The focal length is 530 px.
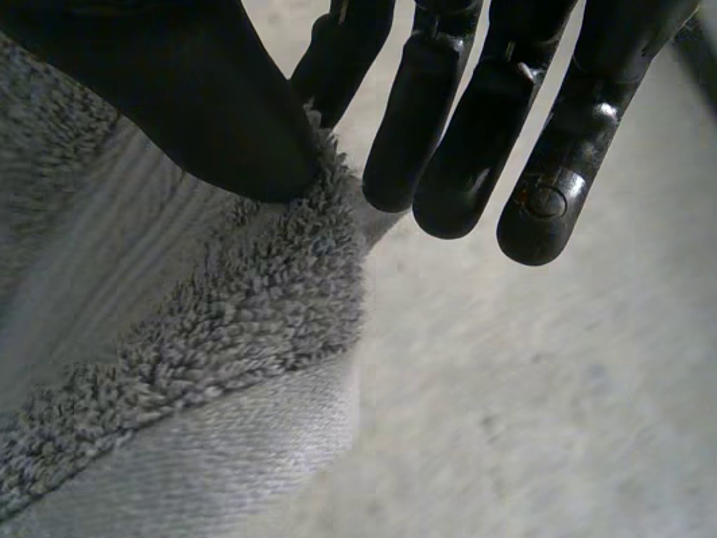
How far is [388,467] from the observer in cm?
60.6

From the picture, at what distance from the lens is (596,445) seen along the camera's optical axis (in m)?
0.70

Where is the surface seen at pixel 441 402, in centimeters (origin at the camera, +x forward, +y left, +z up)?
(64.9, -10.1, -16.2)

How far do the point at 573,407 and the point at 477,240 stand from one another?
25.7cm

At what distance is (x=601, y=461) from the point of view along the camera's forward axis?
0.70 metres

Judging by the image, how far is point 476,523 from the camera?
2.053ft

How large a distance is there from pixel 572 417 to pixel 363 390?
0.973 ft

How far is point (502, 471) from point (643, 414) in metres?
0.25

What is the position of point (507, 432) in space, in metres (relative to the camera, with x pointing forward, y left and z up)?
(0.665, -0.187, -0.204)

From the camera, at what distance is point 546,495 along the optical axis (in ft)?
2.18

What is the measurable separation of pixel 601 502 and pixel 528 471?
12.1 centimetres

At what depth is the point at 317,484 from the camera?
0.57 m

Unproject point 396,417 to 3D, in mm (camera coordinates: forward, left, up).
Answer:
(624, -45, -172)

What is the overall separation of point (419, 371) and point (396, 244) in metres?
0.16

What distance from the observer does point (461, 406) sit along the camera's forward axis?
2.156 feet

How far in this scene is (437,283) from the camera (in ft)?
2.25

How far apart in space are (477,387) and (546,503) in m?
0.17

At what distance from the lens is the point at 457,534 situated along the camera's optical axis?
0.62 m
